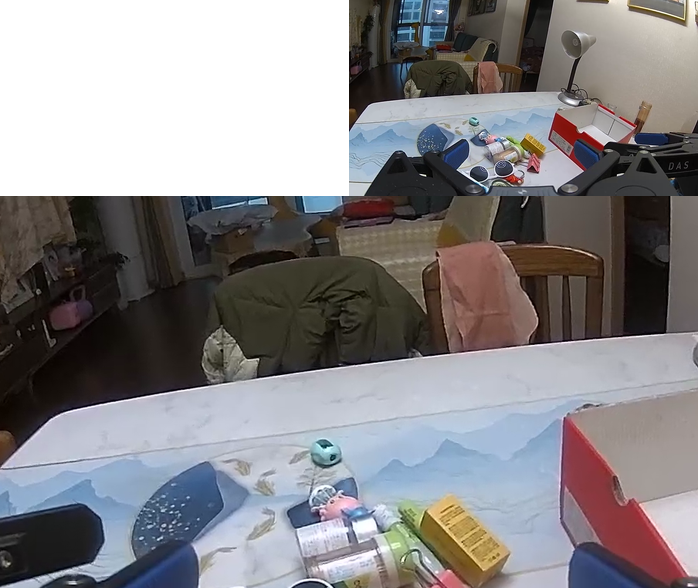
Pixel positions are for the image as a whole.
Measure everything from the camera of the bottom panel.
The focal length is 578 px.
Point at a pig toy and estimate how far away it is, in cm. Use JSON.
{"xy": [339, 505], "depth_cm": 52.0}
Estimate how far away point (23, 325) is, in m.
3.062
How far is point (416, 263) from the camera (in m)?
2.076
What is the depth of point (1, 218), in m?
2.999
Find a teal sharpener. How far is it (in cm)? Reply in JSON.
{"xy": [326, 453], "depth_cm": 62.9}
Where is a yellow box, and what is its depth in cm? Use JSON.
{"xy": [464, 540], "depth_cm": 43.9}
